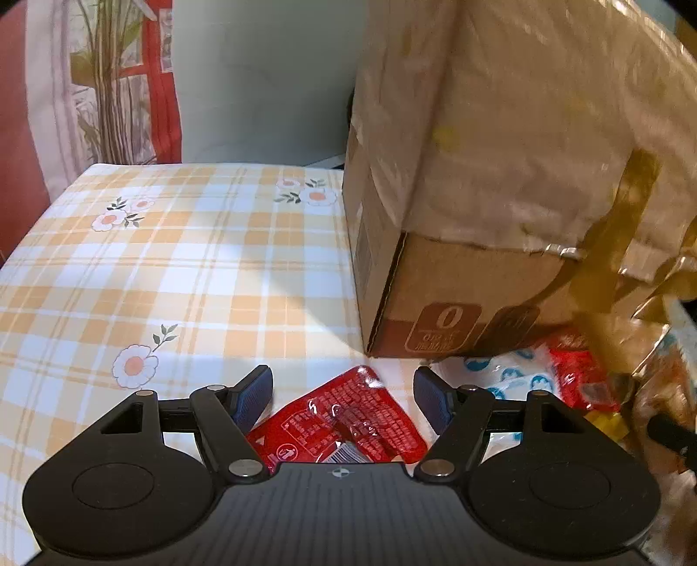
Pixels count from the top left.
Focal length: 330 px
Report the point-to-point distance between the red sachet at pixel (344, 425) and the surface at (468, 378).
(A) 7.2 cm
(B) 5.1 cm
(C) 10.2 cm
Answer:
(A)
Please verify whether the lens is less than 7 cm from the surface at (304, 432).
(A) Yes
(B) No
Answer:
(B)
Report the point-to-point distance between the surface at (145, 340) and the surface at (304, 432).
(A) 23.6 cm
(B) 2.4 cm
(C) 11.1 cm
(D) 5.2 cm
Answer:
(C)
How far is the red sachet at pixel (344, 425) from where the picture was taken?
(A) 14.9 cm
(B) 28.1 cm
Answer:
(A)
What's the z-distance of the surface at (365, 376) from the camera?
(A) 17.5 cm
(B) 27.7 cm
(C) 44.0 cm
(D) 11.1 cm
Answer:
(A)
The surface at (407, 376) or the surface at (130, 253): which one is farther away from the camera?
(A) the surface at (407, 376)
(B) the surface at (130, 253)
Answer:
(B)
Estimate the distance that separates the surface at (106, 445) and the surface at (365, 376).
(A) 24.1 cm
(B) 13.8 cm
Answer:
(B)
